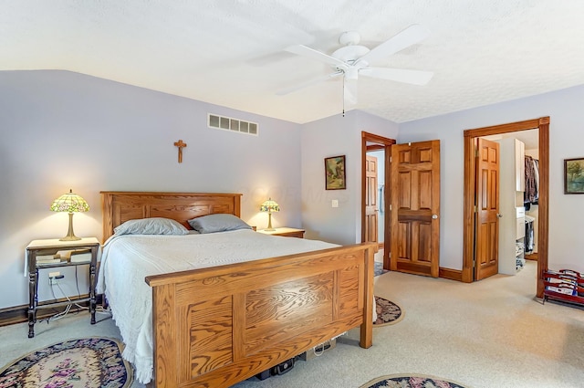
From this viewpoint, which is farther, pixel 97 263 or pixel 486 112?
pixel 486 112

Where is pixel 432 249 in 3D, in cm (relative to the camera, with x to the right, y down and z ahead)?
(212, 84, 436)

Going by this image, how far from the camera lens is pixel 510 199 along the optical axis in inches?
182

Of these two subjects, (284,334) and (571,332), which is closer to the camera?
(284,334)

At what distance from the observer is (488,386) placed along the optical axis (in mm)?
1852

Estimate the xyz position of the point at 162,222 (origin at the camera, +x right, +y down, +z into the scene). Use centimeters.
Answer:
(-144, 32, 324)

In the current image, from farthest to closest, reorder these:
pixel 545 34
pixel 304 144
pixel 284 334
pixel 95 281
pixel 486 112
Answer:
1. pixel 304 144
2. pixel 486 112
3. pixel 95 281
4. pixel 545 34
5. pixel 284 334

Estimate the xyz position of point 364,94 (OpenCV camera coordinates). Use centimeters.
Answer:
(90, -124, 362)

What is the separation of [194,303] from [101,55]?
251 centimetres

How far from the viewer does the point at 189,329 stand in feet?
4.66

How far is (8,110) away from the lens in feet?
9.14

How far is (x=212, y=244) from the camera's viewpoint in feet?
8.82

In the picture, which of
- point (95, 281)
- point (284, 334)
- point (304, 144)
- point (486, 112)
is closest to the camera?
point (284, 334)

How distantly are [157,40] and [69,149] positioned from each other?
1.64m

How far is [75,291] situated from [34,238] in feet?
2.26

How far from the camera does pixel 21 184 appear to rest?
284 cm

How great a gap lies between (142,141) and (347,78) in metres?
2.54

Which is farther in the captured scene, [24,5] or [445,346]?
[445,346]

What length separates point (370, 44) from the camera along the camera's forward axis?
236 cm

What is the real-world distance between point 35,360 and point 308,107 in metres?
3.85

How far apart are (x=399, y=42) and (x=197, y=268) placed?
1870 mm

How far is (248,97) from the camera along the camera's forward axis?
3.77m

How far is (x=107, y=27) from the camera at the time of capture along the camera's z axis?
2.17 metres
